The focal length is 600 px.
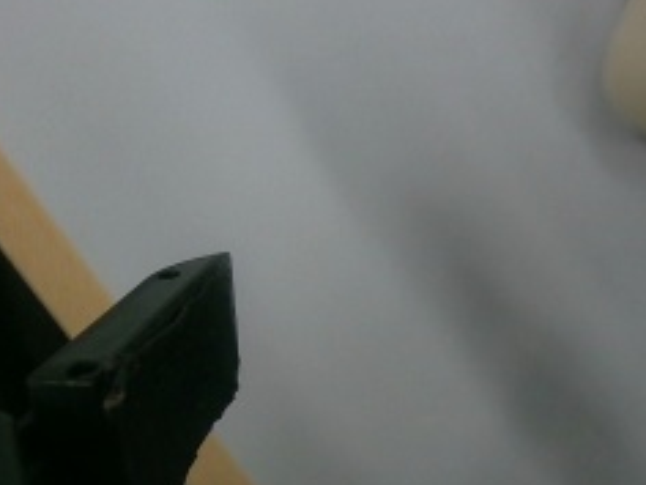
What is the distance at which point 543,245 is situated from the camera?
15.9cm

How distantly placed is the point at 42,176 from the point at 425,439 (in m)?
0.140

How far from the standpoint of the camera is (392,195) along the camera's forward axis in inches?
6.60

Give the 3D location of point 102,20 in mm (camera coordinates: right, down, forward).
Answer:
(-61, -63, 181)

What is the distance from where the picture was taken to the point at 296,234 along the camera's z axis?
17.6cm

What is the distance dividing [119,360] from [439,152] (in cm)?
11.5

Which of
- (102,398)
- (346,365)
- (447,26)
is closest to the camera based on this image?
(102,398)

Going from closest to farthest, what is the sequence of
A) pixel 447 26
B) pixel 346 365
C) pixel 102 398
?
pixel 102 398 → pixel 447 26 → pixel 346 365

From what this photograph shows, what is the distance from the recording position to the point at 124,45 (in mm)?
181

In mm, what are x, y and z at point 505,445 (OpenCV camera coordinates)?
(54, 61, 170)

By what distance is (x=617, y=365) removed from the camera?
0.520 ft

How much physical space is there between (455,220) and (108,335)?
0.364ft

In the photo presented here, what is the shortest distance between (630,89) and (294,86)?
0.090m

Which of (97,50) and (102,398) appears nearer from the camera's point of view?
(102,398)

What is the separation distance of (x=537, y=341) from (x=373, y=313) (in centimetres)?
4.8

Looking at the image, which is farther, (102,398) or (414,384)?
(414,384)

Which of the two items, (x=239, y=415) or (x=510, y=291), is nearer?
(x=510, y=291)

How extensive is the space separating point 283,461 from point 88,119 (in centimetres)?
11.8

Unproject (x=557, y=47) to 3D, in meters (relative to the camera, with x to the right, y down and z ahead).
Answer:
(0.062, -0.052, 0.152)

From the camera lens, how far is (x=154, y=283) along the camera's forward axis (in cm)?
8.9

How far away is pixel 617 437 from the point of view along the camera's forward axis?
0.529 ft

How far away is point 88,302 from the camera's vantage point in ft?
0.643

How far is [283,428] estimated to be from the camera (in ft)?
0.611
